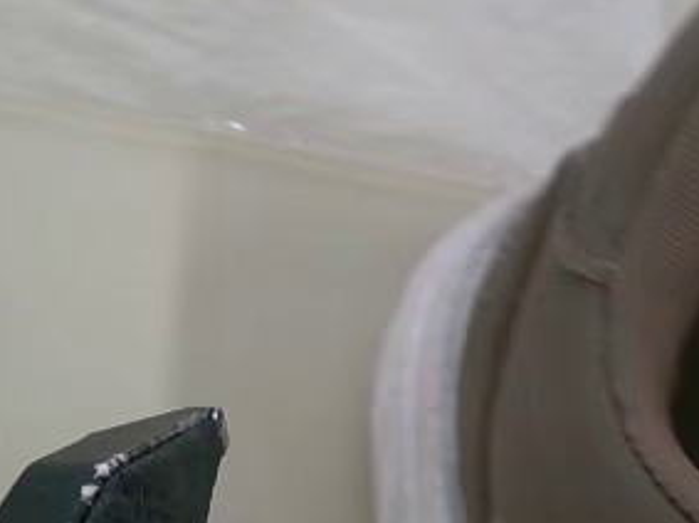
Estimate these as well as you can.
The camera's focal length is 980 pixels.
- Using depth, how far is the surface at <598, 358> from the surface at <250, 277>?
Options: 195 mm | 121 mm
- 121 mm
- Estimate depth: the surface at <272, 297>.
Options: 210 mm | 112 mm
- 210 mm
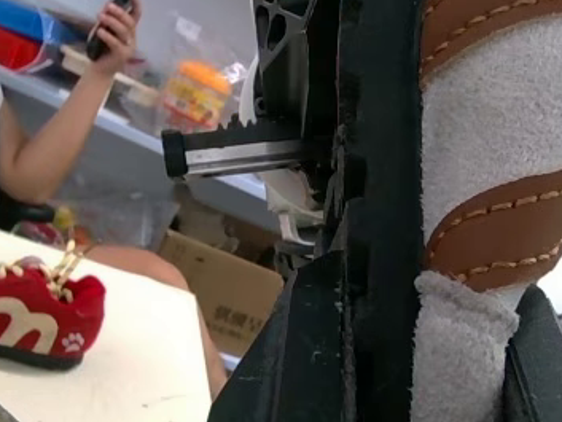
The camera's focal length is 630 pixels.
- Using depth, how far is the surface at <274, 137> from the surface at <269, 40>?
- 20 mm
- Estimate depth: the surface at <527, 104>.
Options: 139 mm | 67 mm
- 67 mm
